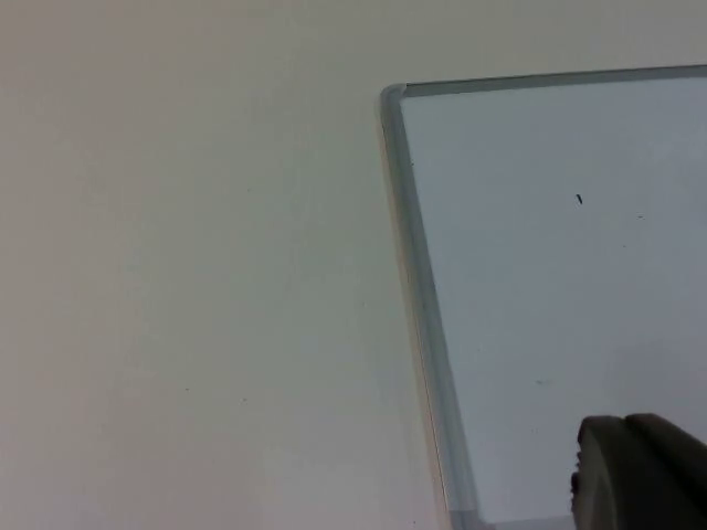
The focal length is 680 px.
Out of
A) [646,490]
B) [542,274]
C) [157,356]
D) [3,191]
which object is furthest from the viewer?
[3,191]

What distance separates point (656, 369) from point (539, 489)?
11.6cm

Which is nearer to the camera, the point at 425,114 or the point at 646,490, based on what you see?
the point at 646,490

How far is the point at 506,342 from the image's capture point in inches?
17.41

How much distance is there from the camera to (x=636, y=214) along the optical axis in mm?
511

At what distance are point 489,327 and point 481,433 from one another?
3.00 inches

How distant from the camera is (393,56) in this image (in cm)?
63.4

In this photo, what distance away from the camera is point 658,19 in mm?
675

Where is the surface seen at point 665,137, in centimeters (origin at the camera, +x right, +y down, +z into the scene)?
(25.4, -11.5, 56.4)

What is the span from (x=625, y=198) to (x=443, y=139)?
15.0 centimetres

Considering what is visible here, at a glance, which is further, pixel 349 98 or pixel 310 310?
pixel 349 98

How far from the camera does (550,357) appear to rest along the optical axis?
43.6cm

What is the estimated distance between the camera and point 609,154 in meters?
0.551

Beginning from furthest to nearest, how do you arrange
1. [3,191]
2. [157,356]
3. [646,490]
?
1. [3,191]
2. [157,356]
3. [646,490]

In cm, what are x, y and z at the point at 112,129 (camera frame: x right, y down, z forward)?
(-20.3, -12.2, 56.5)

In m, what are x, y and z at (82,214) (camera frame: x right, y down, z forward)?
(-0.205, -0.046, 0.507)

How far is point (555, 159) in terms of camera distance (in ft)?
1.797

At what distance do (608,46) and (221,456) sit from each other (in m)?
0.515

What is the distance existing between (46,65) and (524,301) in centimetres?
46.8

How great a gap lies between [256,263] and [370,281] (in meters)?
0.082

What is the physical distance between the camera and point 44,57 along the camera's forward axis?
2.034ft

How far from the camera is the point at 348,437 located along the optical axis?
1.323ft
